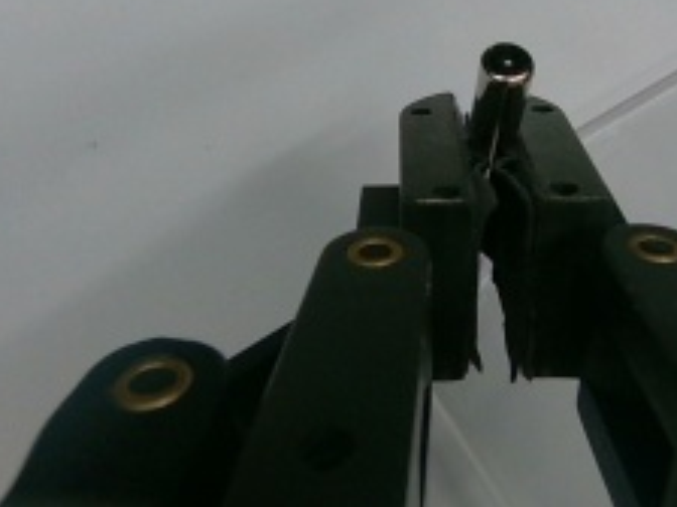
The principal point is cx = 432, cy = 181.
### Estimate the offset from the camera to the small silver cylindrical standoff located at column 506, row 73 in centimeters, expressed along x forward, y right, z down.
(9.1, 1.0, -1.5)

